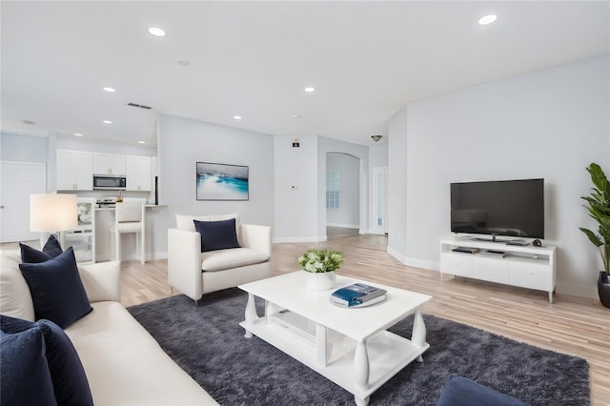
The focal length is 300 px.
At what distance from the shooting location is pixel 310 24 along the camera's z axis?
254cm

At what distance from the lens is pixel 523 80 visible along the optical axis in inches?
139

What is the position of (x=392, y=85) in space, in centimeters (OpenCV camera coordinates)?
(115, -156, 392)

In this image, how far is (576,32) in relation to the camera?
8.77ft

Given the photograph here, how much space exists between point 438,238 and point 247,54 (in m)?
3.46

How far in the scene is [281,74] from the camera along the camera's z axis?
3.58 metres

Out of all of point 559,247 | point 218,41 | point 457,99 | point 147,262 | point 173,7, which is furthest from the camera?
point 147,262

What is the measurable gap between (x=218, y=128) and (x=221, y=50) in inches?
124

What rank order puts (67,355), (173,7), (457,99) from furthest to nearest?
(457,99) > (173,7) > (67,355)

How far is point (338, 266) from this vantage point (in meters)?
2.17

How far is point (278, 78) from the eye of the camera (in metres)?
3.70

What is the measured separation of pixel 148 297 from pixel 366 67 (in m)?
3.49

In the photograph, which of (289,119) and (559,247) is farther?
(289,119)

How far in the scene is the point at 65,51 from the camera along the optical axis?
3.00m

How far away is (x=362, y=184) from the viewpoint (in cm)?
880

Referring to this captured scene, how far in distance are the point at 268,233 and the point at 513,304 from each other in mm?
2654

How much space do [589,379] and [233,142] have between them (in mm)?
5984

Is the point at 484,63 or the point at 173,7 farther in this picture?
the point at 484,63

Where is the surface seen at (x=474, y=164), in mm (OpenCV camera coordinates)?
(2244, -512, 3938)

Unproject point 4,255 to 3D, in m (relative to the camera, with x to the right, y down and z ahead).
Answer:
(-1.48, 0.26, 1.46)

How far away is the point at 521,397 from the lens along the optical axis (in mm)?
1580

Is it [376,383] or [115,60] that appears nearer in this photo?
[376,383]

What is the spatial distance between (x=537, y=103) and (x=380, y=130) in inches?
132
